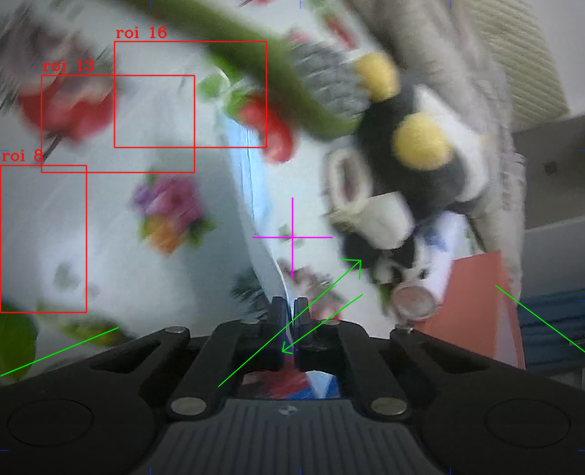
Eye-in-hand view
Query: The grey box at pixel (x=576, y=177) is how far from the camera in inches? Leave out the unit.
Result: 62.3
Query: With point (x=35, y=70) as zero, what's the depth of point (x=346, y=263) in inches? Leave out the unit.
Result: 7.4
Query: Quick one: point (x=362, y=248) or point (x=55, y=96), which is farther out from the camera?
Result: point (x=362, y=248)
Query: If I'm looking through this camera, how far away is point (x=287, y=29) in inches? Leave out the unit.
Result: 13.0
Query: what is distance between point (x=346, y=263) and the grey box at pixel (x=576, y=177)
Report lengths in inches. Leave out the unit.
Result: 86.8
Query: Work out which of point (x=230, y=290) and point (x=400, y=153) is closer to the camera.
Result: point (x=230, y=290)
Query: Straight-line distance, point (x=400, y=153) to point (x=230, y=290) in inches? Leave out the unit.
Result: 7.5
